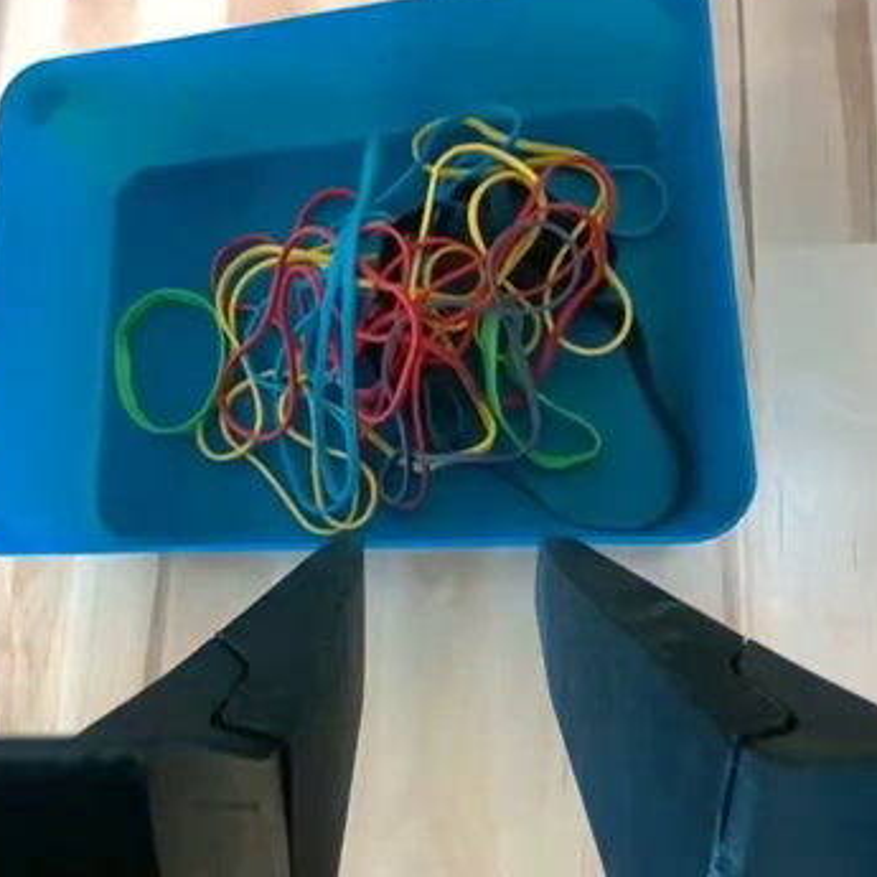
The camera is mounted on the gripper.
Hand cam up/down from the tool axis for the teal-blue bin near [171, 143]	up
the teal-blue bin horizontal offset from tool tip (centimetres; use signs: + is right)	-10
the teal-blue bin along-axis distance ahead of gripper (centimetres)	28
